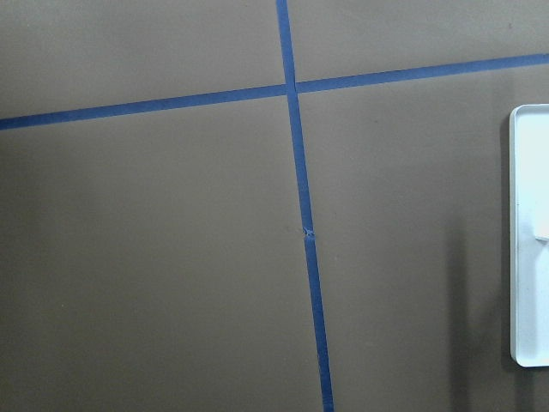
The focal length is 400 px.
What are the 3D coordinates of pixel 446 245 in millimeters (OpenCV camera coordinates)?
(159, 34, 371)

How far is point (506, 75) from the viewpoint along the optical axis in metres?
0.36

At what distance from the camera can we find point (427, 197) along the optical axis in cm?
36.8

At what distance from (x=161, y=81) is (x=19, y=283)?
0.754ft

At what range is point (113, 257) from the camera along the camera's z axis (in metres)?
0.37

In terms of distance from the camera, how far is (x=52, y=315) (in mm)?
373

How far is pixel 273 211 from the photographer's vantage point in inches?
14.52

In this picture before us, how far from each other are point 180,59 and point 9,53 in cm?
15.5

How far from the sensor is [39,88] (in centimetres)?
36.1

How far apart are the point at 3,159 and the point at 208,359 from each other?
0.26m

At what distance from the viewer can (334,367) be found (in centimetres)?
37.7

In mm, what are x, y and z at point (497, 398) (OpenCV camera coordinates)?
(213, 182, 379)

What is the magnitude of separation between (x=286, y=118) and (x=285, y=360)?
22.6 centimetres

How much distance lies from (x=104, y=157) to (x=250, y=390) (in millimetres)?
257

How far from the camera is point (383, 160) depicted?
36.6cm

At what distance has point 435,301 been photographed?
37.4cm

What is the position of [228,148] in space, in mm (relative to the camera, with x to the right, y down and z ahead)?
(-42, -55, 365)
